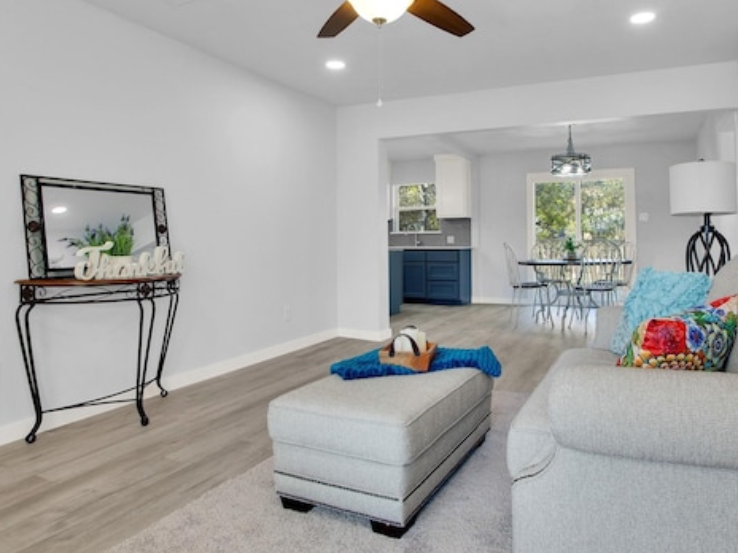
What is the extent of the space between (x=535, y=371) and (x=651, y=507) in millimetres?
2745

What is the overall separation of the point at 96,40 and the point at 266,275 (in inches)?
81.0

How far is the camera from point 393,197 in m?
8.87

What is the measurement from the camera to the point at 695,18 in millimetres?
3119

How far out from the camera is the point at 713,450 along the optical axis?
39.8 inches

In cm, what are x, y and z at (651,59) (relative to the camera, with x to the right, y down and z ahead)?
(220, -169, 382)

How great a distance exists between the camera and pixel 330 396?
1899 millimetres

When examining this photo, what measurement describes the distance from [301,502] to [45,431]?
1.80 metres

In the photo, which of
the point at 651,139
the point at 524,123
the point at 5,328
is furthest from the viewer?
the point at 651,139

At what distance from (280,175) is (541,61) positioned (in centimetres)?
238

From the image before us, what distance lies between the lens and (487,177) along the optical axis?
27.0 ft

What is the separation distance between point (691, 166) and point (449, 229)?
17.2 ft

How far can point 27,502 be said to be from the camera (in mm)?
2162

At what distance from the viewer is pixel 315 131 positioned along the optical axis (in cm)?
509

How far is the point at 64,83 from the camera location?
3046mm

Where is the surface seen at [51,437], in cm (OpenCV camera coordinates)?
(-164, 84, 287)

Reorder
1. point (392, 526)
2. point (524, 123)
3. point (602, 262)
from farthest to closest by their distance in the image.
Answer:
point (602, 262) → point (524, 123) → point (392, 526)

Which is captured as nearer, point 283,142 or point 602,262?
point 283,142

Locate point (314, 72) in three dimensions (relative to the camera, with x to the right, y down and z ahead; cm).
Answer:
(-44, -169, 428)

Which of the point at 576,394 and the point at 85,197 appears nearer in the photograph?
the point at 576,394

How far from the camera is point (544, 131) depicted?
641 cm

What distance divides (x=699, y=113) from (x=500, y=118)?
164 cm
